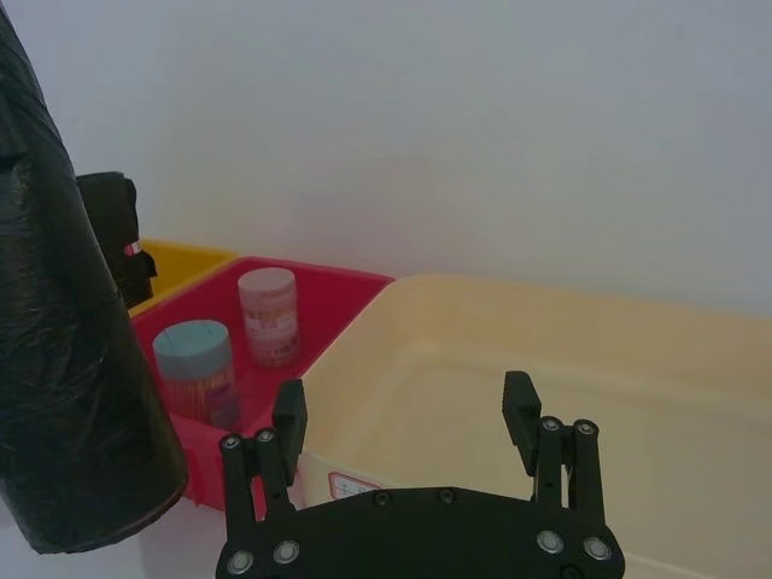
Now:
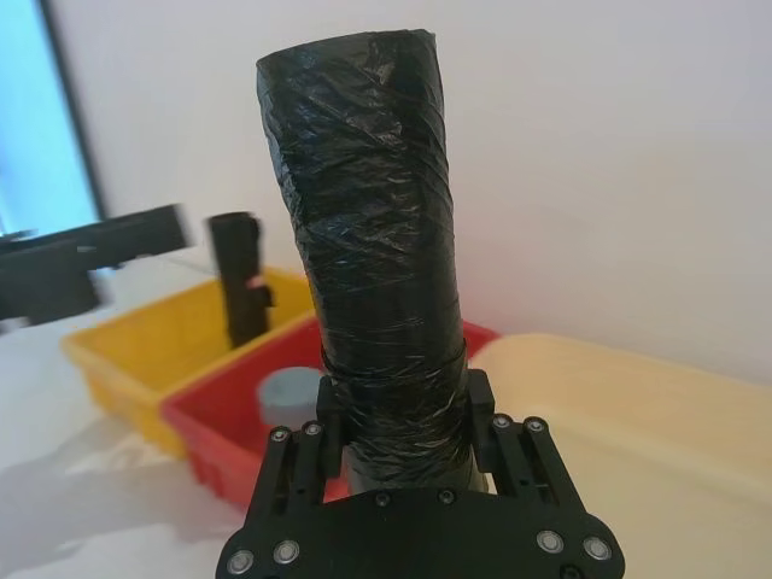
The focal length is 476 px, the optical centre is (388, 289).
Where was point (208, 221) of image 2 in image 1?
hidden
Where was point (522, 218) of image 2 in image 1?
[408, 169]
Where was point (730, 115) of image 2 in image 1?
[577, 64]
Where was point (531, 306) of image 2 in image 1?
[421, 255]
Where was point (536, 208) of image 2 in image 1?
[420, 158]
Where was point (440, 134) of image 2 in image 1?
moved
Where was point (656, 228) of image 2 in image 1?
[525, 170]
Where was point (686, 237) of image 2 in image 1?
[550, 176]
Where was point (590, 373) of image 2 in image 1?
[479, 305]
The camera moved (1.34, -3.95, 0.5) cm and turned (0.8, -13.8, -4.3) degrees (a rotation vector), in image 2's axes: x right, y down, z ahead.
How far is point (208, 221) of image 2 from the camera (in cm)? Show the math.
In image 1: hidden, so can't triangulate
Depth ~ 46.8 cm
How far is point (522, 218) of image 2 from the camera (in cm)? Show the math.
In image 1: (408, 169)
Lens distortion: small
Corrected for the turn = (408, 169) rotated by (-0.8, 13.8, 4.3) degrees = (535, 177)
Shift in y = 177 - 218 = -41 px
Pixels from centre = 177 - 289 = -112 px
Depth = (focal length * move down - pixels from centre * move ahead) / shift = (476 * (-3.95) - (-112) * 0.5) / (-41) = (-1880.2 - (-56)) / (-41) = -1824.2 / (-41) = 44.5 cm
